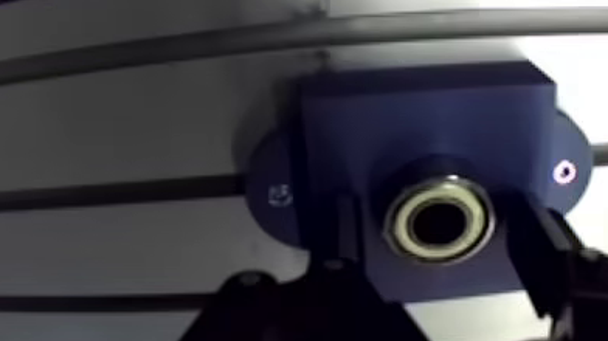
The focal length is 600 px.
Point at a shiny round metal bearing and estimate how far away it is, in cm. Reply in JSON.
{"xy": [439, 222], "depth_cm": 17.9}
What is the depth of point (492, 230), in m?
0.18
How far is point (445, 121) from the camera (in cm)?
17.1
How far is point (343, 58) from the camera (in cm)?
18.5
